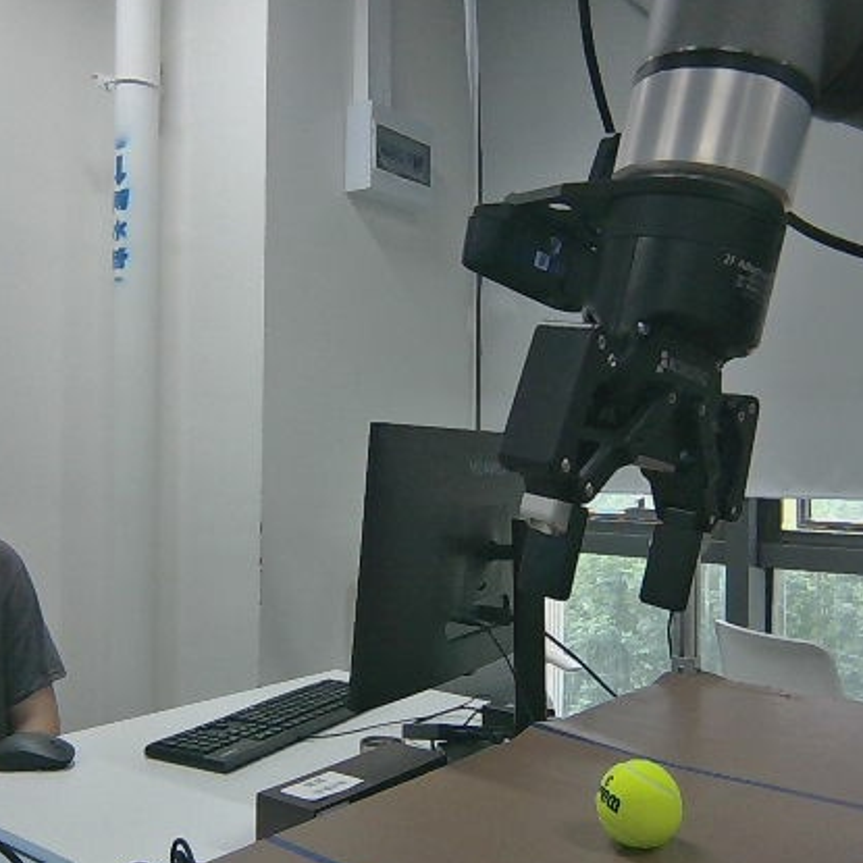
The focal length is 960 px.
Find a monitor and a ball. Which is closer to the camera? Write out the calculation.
Monitor: at (443, 612), depth ≈ 119.2 cm
Ball: at (637, 799), depth ≈ 76.2 cm
Compare the depths: 76.2 < 119.2
Closer: ball
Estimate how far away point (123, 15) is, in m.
2.581
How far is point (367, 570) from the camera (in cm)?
104.4
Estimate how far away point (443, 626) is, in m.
1.195
